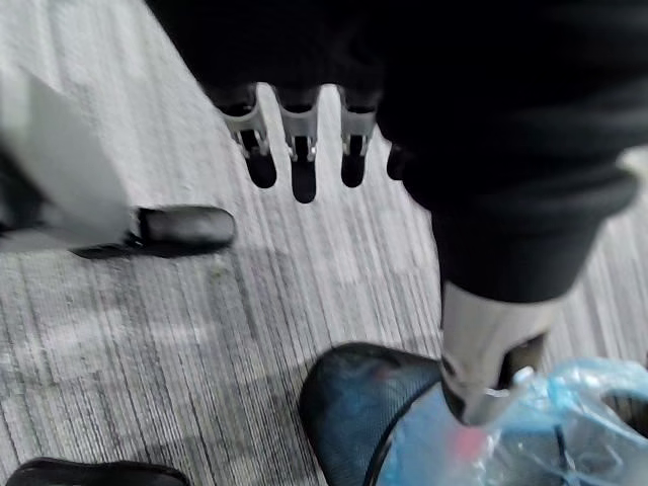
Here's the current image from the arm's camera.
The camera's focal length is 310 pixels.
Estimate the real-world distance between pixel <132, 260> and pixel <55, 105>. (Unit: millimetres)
About 287 millimetres.
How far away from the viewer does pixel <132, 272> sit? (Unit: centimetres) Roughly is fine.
It's 38 centimetres away.
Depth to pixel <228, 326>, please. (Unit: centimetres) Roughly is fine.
It's about 41 centimetres away.
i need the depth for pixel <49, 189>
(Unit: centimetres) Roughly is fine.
I'd estimate 13 centimetres.
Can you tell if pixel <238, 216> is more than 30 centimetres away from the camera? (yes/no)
Yes.
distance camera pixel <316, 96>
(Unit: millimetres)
116 millimetres.
